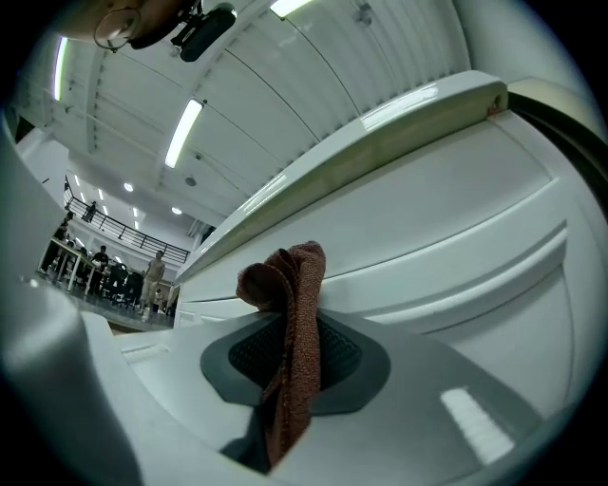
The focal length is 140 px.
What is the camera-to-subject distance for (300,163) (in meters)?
0.16

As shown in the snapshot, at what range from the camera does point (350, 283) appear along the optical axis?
0.10m

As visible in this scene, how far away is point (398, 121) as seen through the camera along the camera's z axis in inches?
3.73

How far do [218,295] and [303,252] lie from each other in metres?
0.25

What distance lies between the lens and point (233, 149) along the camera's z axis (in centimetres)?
195.1

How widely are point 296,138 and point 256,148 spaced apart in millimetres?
666

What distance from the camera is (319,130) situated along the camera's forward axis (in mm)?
1826

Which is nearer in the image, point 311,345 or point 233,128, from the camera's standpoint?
point 311,345

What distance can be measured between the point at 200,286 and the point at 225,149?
2434 mm

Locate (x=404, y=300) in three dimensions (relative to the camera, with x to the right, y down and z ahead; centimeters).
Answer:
(6.4, 4.0, 7.6)

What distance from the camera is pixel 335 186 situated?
0.16 m

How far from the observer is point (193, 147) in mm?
1767

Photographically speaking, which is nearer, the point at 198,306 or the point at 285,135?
the point at 198,306

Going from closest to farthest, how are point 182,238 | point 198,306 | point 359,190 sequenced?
point 359,190, point 198,306, point 182,238

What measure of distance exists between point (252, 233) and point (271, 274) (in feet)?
0.50

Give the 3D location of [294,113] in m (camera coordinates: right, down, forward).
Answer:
(-0.132, -1.693, 1.584)

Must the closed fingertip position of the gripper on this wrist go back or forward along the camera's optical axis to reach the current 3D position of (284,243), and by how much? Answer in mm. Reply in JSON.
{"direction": "forward", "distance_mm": 76}

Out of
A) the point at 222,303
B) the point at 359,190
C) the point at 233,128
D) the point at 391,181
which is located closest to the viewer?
the point at 391,181

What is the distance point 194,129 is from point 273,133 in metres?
1.22

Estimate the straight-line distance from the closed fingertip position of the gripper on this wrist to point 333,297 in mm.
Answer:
31

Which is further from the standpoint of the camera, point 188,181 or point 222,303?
point 188,181

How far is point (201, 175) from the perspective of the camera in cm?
226.7

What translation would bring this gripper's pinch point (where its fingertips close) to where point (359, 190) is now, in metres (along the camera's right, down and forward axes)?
(0.065, -0.103, 0.034)

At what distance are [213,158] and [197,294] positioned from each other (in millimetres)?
2585

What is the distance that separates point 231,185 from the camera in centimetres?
261.0

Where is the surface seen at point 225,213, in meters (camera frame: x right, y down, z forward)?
(-1.946, -0.621, 3.292)

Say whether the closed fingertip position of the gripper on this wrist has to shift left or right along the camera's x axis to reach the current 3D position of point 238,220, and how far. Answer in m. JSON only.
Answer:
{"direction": "left", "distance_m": 0.097}
